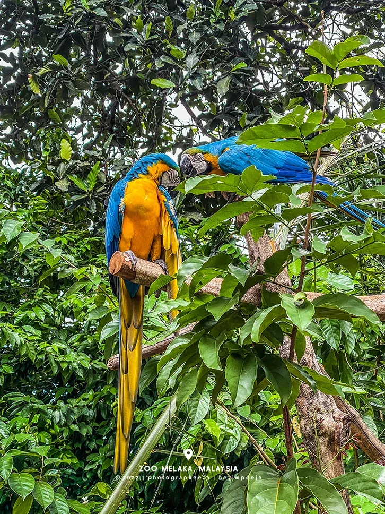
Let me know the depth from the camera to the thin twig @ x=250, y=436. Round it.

153 centimeters

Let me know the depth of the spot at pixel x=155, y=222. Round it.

227 centimeters

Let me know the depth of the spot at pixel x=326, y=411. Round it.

158 centimeters

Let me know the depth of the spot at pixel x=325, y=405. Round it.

158 centimeters

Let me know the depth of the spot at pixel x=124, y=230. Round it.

228 centimeters

